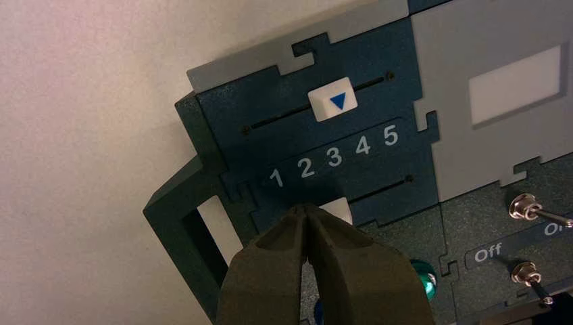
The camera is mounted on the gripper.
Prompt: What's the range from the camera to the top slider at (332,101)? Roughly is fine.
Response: Roughly 118 mm from the viewpoint.

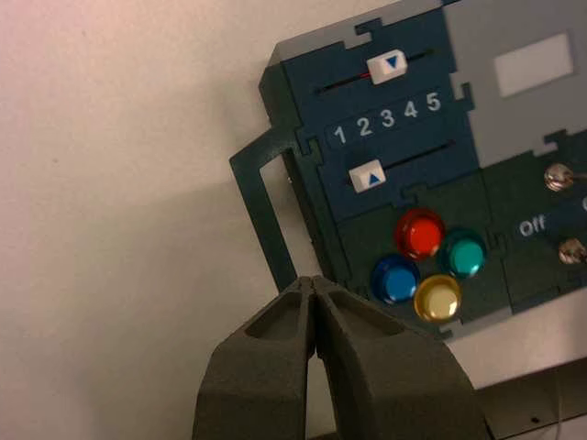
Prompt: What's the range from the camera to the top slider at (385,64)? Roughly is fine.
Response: Roughly 215 mm from the viewpoint.

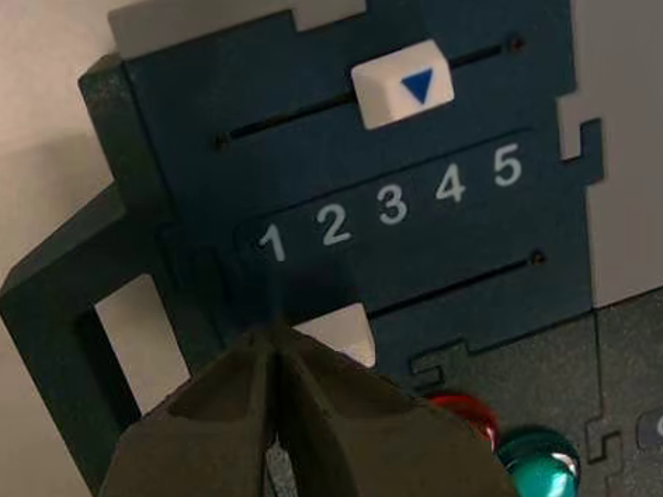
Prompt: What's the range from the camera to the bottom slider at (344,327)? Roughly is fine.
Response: Roughly 149 mm from the viewpoint.

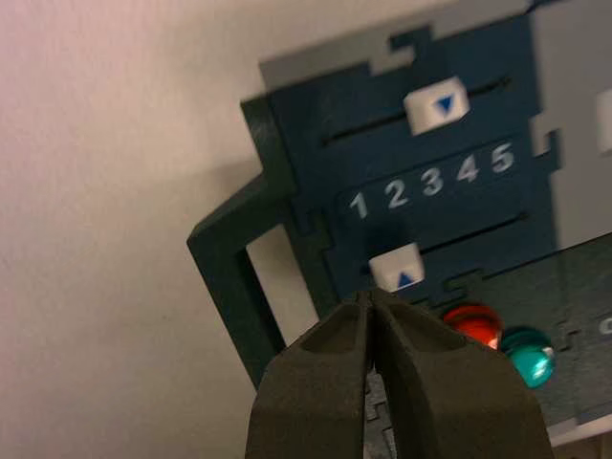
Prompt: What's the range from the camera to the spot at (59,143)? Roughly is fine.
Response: Roughly 230 mm from the viewpoint.

